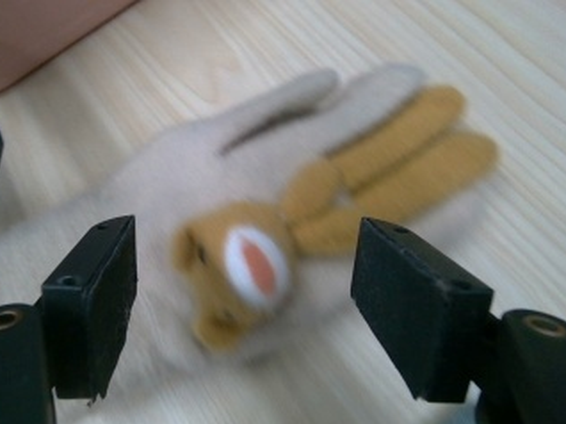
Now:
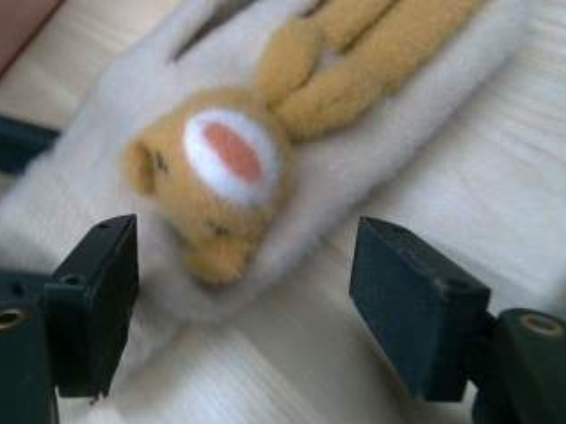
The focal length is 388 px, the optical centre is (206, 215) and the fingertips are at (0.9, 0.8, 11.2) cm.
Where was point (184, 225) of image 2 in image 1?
[203, 303]
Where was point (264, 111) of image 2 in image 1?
[284, 230]
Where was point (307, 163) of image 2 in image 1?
[305, 275]
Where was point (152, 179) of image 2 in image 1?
[190, 262]
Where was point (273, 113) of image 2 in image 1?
[290, 233]
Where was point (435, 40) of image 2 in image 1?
[414, 207]
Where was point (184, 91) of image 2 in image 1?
[226, 188]
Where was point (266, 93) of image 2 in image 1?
[288, 214]
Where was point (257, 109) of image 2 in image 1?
[279, 228]
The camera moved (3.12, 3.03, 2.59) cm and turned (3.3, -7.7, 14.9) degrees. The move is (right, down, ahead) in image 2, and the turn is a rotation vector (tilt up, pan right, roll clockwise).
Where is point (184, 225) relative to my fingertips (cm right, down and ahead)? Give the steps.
Same point in image 1: (203, 303)
Lens distortion: small
Without the rotation = (203, 303) rotated by (-3.3, 7.7, -14.9) degrees = (282, 319)
Shift in x = 282 − 184 = 98 px
Pixels from centre = 282 − 206 = 76 px
Depth = (focal length × move right − pixels from centre × move ahead) ÷ shift = (388 × 3.12 − 76 × 2.59) ÷ 98 = (1210.56 − 196.84) ÷ 98 = 1013.72 ÷ 98 = 10.3 cm
Right of the camera = (x − centre x) × depth ÷ focal length = (184 − 206) × 10.3 ÷ 388 = -0.6 cm
Down from the camera = (y − centre y) × depth ÷ focal length = (225 − 215) × 10.3 ÷ 388 = 0.3 cm
From the fingertips = (right, down, depth) − fingertips = (-0.6, 0.3, 10.3) − (0.9, 0.8, 11.2) = (-1.5, -0.5, -0.9) cm
Between the fingers? yes
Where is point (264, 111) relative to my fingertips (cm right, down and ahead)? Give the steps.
Same point in image 1: (284, 230)
Lens distortion: small
Without the rotation = (284, 230) rotated by (-3.3, 7.7, -14.9) degrees = (344, 225)
Shift in y = 225 − 111 = 114 px
Pixels from centre = 225 − 215 = 10 px
Depth = (focal length × move down − pixels from centre × move ahead) ÷ shift = (388 × 3.03 − 10 × 2.59) ÷ 114 = (1175.64 − 25.9) ÷ 114 = 1149.74 ÷ 114 = 10.1 cm
Right of the camera = (x − centre x) × depth ÷ focal length = (264 − 206) × 10.1 ÷ 388 = 1.5 cm
Down from the camera = (y − centre y) × depth ÷ focal length = (111 − 215) × 10.1 ÷ 388 = -2.7 cm
From the fingertips = (right, down, depth) − fingertips = (1.5, -2.7, 10.1) − (0.9, 0.8, 11.2) = (0.6, -3.5, -1.1) cm
Between the fingers? no
